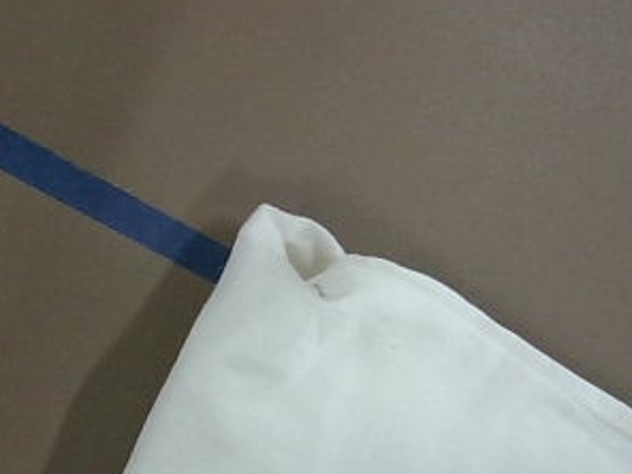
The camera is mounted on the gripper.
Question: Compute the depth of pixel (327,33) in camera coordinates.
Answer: 26.7 cm

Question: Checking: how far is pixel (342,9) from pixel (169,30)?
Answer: 4.8 cm

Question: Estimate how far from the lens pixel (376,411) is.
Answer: 25.7 cm

